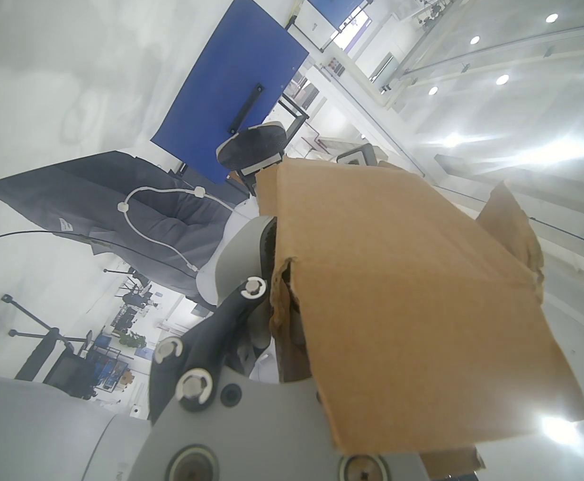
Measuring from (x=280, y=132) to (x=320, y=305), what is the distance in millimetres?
151

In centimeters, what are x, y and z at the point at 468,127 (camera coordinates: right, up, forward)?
(364.5, 233.5, 458.7)

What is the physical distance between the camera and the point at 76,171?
0.637 metres

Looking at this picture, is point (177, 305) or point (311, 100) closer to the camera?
point (177, 305)

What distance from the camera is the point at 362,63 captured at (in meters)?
5.535

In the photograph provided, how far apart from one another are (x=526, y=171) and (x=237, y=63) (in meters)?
5.311

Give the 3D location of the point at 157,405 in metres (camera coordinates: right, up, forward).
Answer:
(-0.036, -0.044, 0.057)

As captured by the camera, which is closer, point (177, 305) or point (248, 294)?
point (248, 294)

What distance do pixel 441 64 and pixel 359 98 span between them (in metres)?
1.810

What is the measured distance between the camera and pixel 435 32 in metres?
4.746

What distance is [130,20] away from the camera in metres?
0.206

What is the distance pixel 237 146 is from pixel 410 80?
282.39 inches

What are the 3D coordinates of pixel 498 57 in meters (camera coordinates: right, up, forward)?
(3.738, 3.283, 3.741)

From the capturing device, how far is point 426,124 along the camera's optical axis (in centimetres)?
548.9

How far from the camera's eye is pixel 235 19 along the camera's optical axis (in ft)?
1.483

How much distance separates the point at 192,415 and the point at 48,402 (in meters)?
0.407

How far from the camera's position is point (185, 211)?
84.1cm

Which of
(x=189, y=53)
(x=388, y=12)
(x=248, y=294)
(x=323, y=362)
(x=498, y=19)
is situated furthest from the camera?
(x=388, y=12)

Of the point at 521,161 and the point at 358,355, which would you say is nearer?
the point at 358,355

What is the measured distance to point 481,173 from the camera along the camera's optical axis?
445.5 cm

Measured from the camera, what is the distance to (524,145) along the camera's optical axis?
3.693m

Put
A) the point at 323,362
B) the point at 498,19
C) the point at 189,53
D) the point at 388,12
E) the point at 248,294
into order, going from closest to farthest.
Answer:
the point at 323,362 < the point at 248,294 < the point at 189,53 < the point at 498,19 < the point at 388,12

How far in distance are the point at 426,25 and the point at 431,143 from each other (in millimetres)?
2773
